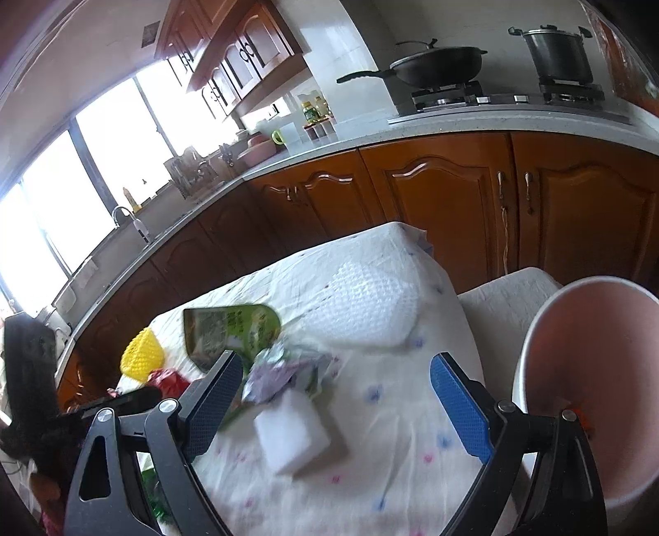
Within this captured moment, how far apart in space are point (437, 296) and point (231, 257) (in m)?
1.33

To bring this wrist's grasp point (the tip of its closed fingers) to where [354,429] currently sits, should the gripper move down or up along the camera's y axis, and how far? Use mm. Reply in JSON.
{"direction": "down", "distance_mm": 81}

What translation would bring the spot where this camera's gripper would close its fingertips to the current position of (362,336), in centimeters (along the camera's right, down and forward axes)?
(2.6, 1.5, 11.5)

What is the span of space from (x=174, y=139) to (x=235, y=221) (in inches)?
41.83

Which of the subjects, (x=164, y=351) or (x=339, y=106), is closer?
(x=164, y=351)

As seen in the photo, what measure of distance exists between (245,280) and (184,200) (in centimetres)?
142.8

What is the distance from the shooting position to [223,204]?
1.30 meters

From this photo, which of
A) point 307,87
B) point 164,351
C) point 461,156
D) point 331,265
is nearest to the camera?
point 331,265

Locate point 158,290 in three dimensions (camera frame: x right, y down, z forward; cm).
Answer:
(-94.3, 4.1, 112.6)

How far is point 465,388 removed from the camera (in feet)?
0.27

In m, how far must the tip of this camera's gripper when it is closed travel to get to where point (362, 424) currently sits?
0.09

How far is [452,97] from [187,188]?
1583 mm

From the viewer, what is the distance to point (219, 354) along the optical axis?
259 millimetres

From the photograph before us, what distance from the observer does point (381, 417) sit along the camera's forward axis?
0.18 meters

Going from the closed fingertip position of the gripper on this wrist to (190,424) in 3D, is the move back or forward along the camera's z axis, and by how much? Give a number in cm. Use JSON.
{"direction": "back", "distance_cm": 6.5}

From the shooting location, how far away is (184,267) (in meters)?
1.21

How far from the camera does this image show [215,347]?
253 mm

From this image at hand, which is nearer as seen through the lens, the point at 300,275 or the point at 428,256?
the point at 428,256

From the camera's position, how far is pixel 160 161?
1432 millimetres

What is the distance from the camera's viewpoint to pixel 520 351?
341 mm

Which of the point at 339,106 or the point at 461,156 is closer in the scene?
the point at 461,156

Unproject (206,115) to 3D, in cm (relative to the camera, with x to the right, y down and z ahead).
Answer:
(-103.8, -135.7, 153.3)

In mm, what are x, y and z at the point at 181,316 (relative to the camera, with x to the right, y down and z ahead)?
(-342, 74, 488)

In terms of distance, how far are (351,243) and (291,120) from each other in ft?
5.02

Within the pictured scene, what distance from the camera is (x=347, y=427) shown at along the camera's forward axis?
0.602ft

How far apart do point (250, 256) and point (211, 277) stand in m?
0.27

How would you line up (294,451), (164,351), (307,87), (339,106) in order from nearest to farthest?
(294,451)
(164,351)
(339,106)
(307,87)
